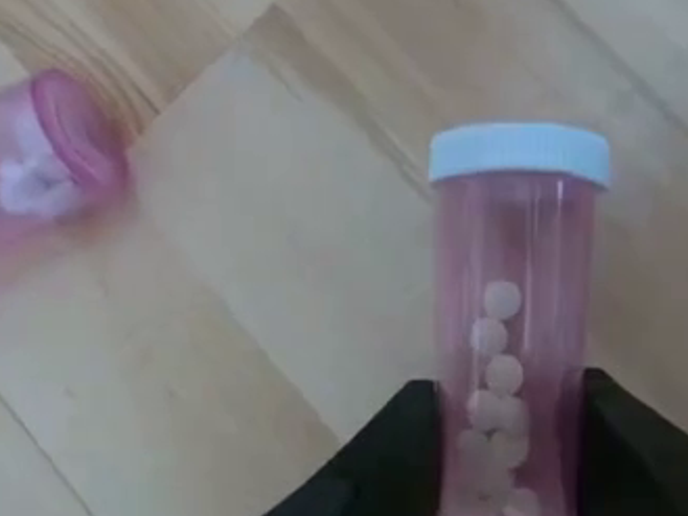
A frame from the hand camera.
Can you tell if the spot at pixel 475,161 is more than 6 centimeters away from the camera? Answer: yes
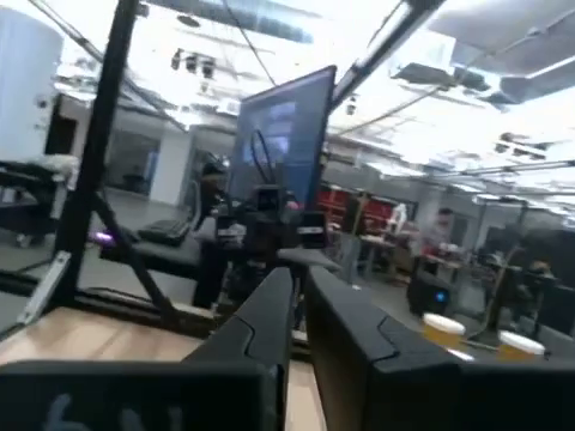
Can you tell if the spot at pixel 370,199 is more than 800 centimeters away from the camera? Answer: no
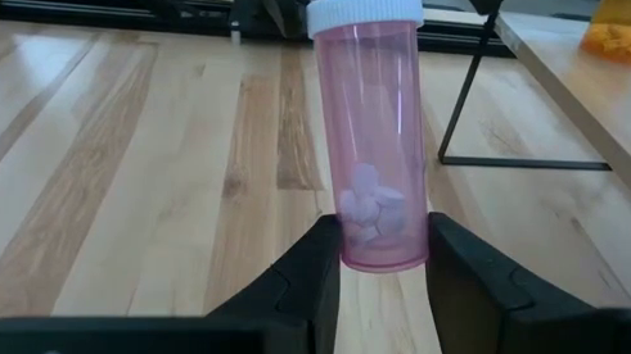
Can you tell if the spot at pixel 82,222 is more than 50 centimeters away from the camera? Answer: no
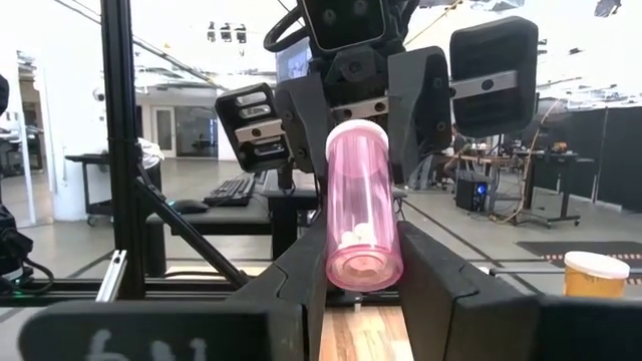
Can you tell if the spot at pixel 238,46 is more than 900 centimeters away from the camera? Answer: no
